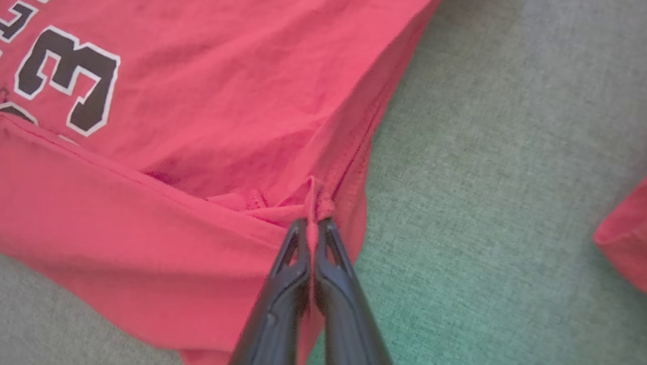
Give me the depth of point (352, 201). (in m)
0.122 m

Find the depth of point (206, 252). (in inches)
4.5 in

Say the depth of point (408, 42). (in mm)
131 mm

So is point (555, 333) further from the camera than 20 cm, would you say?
no

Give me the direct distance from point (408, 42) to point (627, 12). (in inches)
4.0 in

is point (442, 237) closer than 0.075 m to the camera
no

